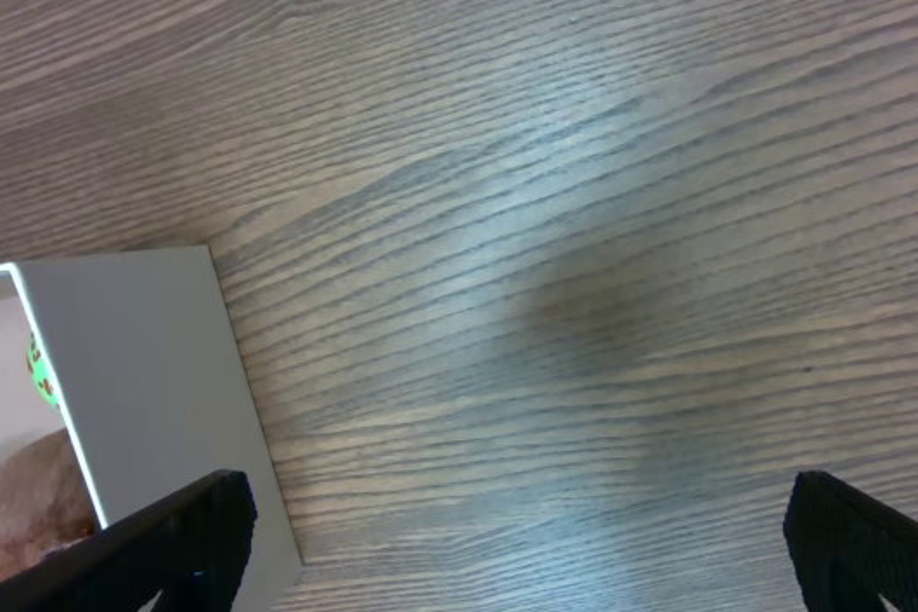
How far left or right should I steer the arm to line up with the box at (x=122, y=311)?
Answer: 15.8 cm left
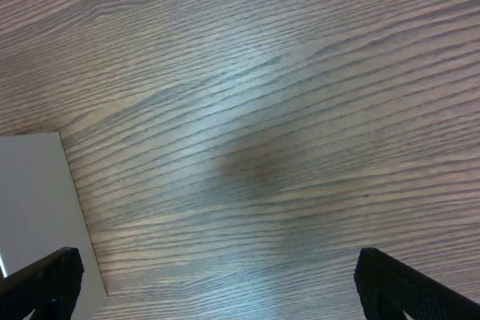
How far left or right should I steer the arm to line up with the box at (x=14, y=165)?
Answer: 15.8 cm left
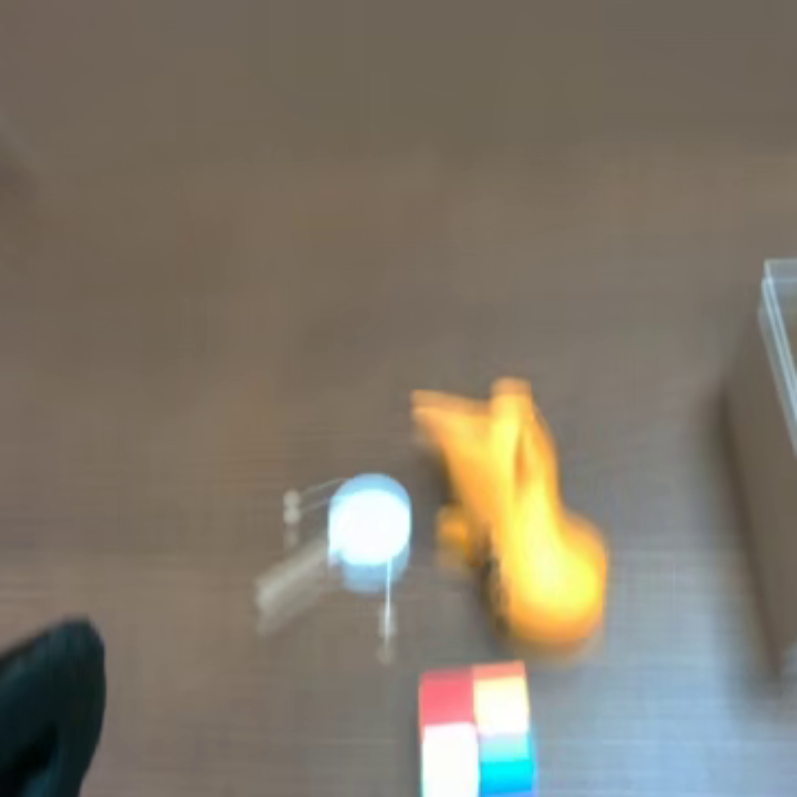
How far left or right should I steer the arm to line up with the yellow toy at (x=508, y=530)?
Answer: 2.3 cm right
